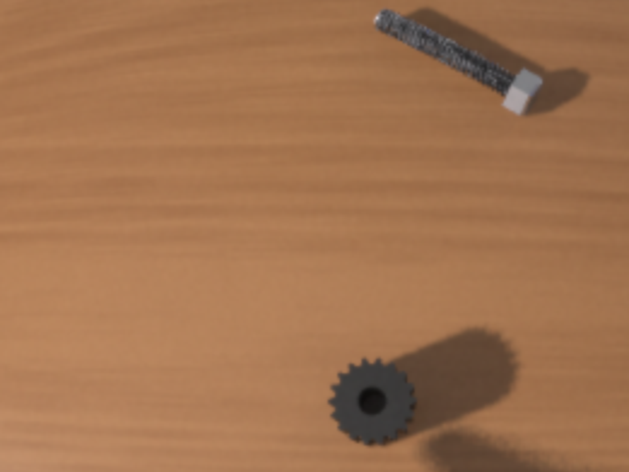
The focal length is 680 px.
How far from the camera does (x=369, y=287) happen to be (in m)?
0.181

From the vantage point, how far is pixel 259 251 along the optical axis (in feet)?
0.621

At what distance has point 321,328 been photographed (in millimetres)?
179

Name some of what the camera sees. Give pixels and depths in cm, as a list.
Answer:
- bolt (463, 61): 19.2 cm
- gear (377, 425): 15.1 cm

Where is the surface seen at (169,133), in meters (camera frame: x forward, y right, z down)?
(0.207, -0.045, -0.032)

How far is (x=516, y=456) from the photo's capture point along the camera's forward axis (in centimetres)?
16.1

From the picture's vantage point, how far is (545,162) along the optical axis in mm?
187

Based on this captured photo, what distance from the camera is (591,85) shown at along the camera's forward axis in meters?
0.194

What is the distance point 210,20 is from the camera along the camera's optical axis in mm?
220

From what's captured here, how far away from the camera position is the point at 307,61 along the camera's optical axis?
0.685ft
